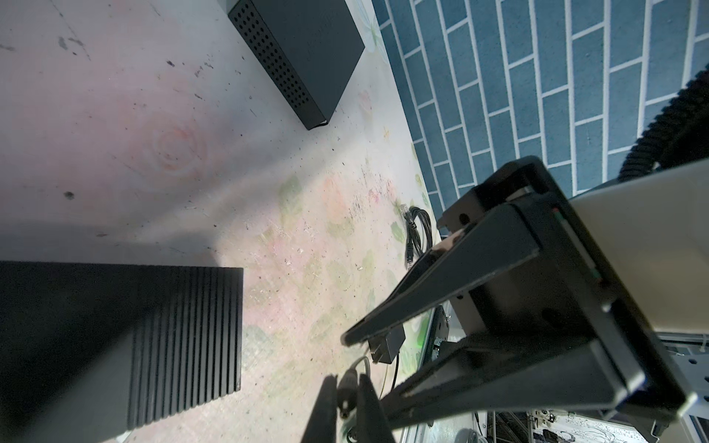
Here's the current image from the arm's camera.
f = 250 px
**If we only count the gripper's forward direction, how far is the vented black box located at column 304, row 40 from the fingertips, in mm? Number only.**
214

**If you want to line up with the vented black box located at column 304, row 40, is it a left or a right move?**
left

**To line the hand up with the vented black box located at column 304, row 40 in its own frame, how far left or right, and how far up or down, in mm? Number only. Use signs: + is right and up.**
-33, 139

